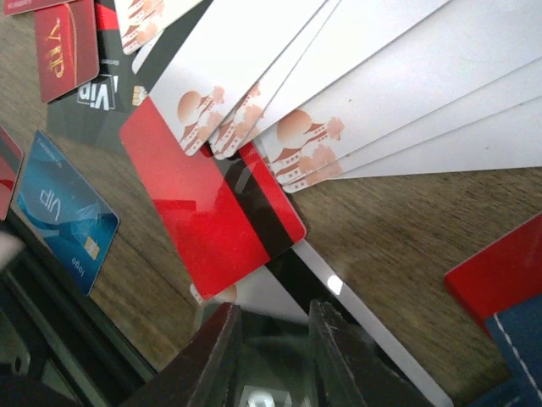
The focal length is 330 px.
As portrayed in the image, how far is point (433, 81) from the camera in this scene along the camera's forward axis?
0.087 m

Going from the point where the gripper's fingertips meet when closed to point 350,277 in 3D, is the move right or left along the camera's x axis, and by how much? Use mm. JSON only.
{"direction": "right", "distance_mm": 24}

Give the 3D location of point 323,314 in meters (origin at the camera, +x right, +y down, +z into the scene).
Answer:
(0.014, 0.029, 0.085)

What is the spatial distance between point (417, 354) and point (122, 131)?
144 millimetres

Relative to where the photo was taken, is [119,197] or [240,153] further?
[119,197]

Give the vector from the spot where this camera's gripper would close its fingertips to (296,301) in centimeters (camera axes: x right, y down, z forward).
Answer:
(0.8, -0.1, 1.8)

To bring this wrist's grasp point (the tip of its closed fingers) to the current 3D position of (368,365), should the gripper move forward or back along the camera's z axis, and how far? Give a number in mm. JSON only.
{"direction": "back", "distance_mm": 35}

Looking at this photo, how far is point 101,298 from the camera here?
171mm

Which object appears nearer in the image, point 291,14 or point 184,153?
point 291,14

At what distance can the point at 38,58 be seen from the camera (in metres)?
0.180

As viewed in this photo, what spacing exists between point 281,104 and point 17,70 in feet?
0.604

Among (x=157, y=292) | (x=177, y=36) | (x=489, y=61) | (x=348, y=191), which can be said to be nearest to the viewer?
(x=489, y=61)

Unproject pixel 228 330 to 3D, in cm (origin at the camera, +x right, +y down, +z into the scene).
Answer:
(-1.0, 3.1, 8.1)

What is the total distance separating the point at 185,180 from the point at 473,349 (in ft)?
0.362

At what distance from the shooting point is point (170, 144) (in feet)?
0.440

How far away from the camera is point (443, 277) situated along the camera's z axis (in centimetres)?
9.1

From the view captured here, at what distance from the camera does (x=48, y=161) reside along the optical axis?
0.185 m

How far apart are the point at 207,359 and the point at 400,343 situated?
6.2cm

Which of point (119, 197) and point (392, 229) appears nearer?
point (392, 229)

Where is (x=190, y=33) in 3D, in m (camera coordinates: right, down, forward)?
(-0.030, -0.064, 0.123)

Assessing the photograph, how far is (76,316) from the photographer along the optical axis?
0.604 feet

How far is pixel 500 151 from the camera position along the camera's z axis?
82 millimetres

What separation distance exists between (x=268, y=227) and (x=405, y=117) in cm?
5.5

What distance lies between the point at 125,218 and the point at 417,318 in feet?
0.424

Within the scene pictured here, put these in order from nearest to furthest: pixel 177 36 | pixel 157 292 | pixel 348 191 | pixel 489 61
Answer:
pixel 489 61, pixel 348 191, pixel 177 36, pixel 157 292

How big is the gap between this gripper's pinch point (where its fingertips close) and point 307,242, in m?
0.028

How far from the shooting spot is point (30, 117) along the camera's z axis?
0.192 meters
